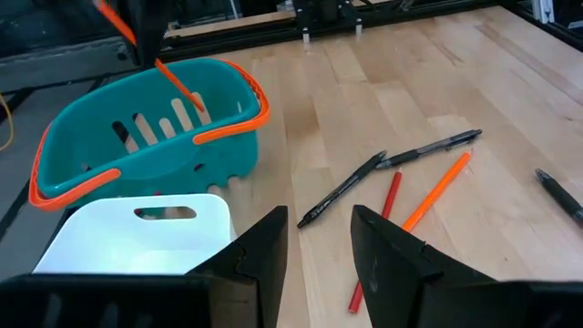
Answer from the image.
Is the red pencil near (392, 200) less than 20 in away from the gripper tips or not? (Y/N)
Y
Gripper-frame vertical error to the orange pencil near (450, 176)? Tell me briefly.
Move 2.5 in down.
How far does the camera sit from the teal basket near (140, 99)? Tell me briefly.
The depth is 14.7 in.
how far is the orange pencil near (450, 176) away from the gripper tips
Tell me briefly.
Approximately 10.5 in.
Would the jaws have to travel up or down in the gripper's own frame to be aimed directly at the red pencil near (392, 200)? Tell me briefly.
You'd move down.
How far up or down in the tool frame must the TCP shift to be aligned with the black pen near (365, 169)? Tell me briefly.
It's 2.4 in down.
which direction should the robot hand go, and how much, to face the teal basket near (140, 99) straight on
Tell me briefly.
Correction is 8.1 in left and 0.3 in up.
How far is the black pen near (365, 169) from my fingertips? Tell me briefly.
approx 9.4 in
